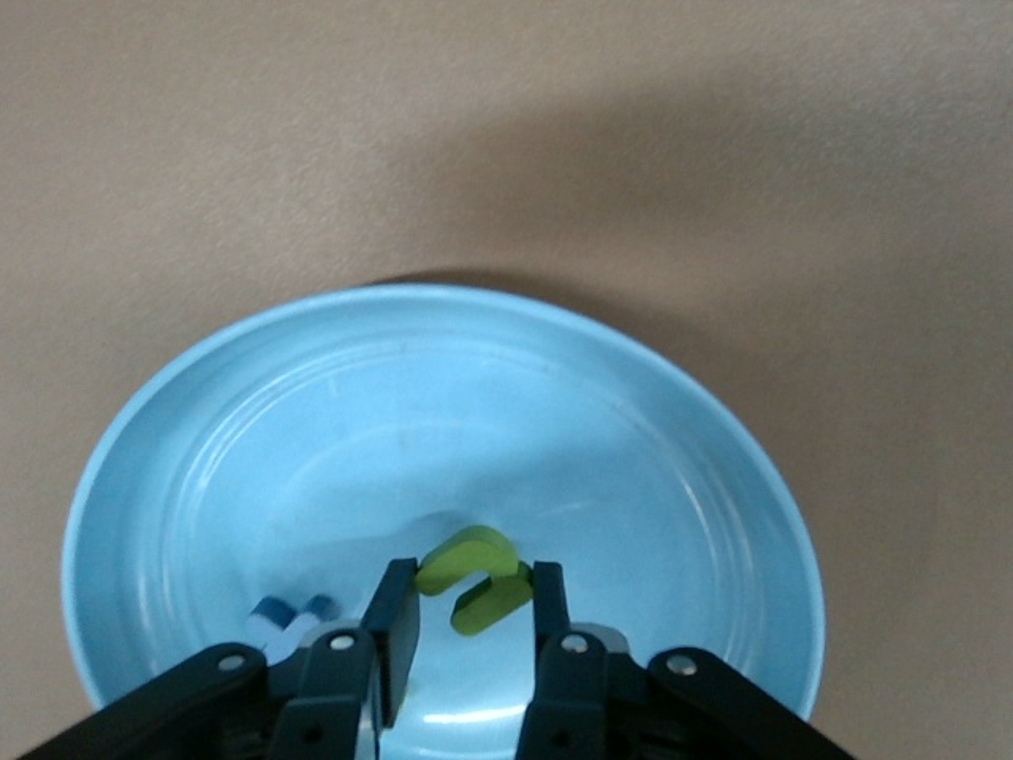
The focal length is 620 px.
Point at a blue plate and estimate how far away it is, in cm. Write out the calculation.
Pixel: (353, 426)
Edges: (77, 491), (793, 504)
Size in the image = √((793 − 77)² + (504 − 491)²) = 716 px
True size ≈ 17.3 cm
Distance = focal length × true size / size in the image = 620 × 17.3 / 716 = 15.0 cm
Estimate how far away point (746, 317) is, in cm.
15.7
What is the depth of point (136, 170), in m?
0.153
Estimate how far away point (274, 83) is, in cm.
14.5
